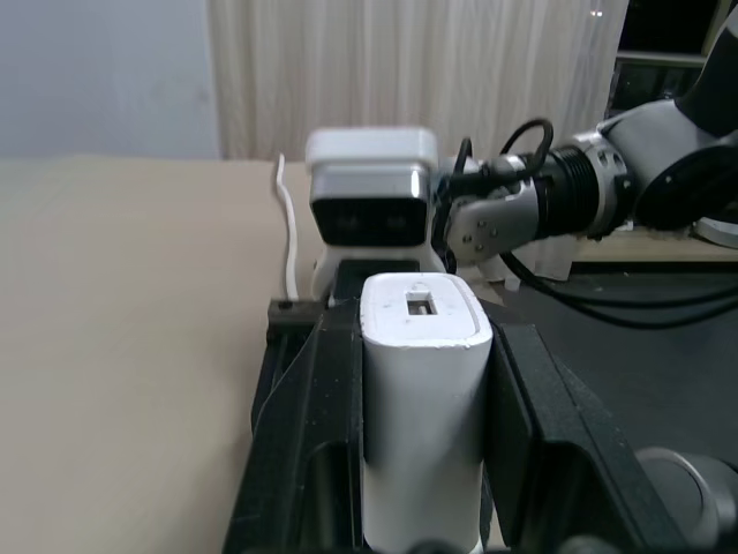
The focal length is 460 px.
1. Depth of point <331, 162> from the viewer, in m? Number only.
0.150
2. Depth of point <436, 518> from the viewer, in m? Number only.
0.082
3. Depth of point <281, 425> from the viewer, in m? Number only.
0.062
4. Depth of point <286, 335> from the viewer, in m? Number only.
0.188
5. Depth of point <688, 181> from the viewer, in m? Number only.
0.260
